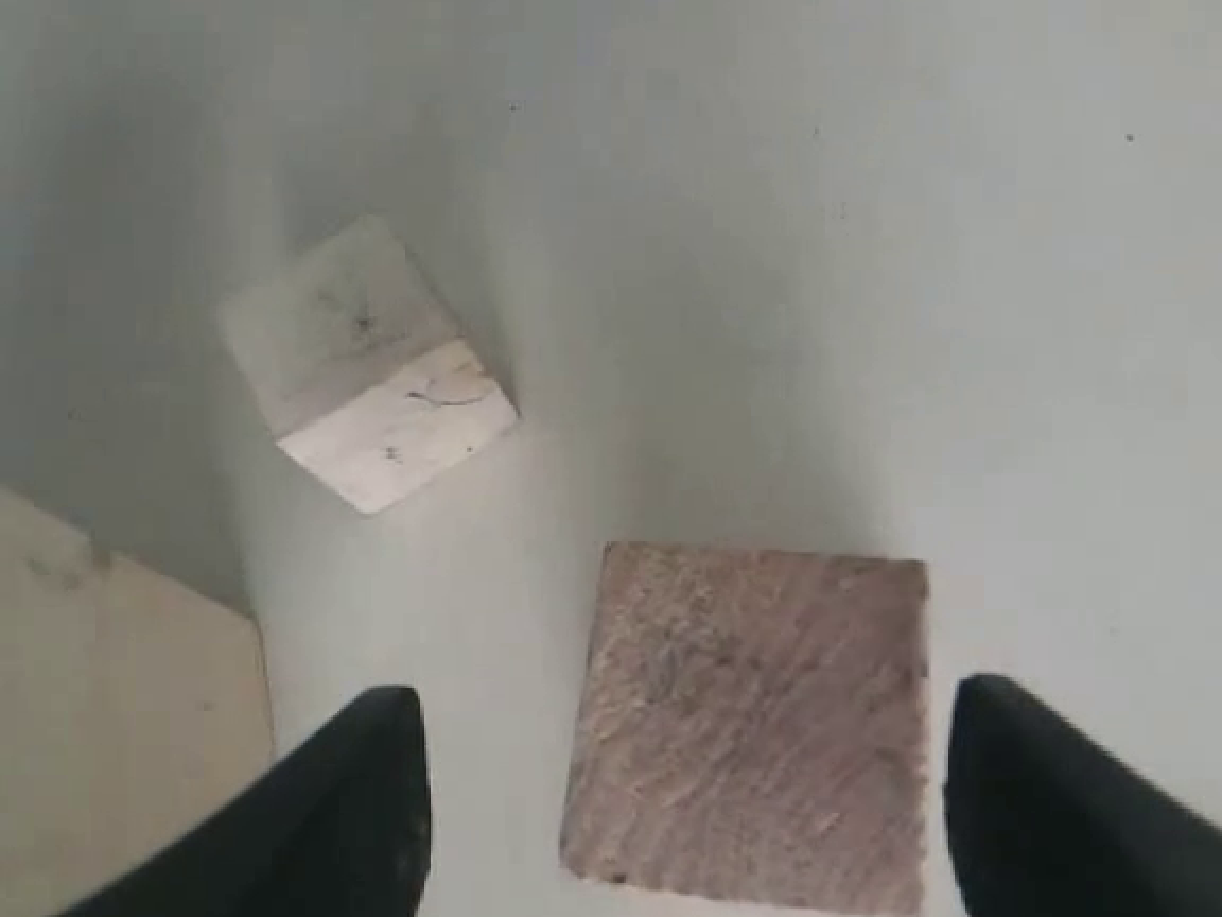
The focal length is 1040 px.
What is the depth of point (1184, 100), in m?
0.24
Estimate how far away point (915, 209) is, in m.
0.24
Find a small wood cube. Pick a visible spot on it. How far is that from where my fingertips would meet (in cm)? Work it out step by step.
Where the fingertips would meet: pixel (689, 762), depth ≈ 12.0 cm
Small wood cube: pixel (374, 391), depth ≈ 20.4 cm
Forward = object depth - fingertip depth = 20.4 - 12.0 = 8.4 cm
Right of the fingertips ≈ -6.0 cm
Down from the fingertips ≈ -4.9 cm
Distance = sqrt(forward^2 + right^2 + down^2) = sqrt(8.4^2 + (-6.0)^2 + (-4.9)^2) = 11.4 cm
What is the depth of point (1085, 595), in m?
0.20
